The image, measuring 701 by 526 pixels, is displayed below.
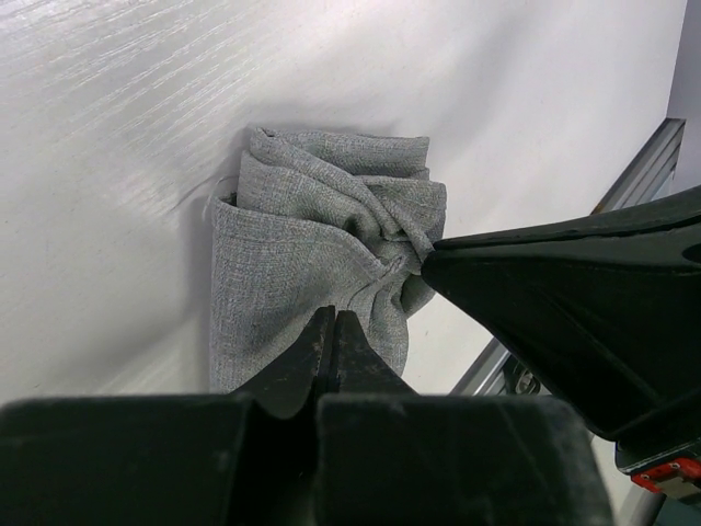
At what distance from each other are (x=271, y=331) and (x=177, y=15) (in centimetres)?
9.9

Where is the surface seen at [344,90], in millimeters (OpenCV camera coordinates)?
(-4, -69, 165)

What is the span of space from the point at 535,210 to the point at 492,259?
0.693 feet

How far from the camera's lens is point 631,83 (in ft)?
1.220

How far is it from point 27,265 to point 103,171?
3.2 centimetres

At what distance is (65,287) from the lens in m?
0.121

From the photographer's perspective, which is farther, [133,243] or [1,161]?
[133,243]

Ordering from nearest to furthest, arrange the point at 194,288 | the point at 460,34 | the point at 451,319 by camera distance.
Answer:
the point at 194,288, the point at 460,34, the point at 451,319

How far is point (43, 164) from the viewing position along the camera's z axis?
0.355 feet

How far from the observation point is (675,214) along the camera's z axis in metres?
0.115

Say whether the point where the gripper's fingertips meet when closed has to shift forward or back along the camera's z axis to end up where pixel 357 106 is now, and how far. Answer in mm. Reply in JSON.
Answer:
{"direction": "forward", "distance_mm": 23}

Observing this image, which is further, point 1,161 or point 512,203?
point 512,203

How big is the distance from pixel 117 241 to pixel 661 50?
0.490 meters

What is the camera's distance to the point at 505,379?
371mm

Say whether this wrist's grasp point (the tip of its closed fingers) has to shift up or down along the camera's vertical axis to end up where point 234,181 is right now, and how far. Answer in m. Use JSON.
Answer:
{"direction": "up", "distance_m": 0.046}

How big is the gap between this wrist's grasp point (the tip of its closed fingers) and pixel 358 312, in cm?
1.4

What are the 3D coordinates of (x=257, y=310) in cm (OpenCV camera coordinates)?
(-3.2, 1.4, 14.2)

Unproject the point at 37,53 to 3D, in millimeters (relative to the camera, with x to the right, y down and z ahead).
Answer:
(-75, -51, 101)

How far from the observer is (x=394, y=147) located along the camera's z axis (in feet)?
0.523

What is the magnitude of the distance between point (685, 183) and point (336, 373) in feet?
2.142

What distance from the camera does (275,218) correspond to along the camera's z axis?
129 millimetres

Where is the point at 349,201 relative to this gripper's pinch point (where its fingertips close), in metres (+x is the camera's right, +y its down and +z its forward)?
(0.005, -0.039, -0.009)

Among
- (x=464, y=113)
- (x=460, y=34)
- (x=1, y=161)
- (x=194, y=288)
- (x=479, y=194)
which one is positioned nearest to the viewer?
(x=1, y=161)

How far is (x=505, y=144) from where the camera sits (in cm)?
25.9

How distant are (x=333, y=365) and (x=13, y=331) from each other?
0.300ft

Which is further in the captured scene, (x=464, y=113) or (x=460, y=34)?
(x=464, y=113)

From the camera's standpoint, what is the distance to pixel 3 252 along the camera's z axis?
10.8cm
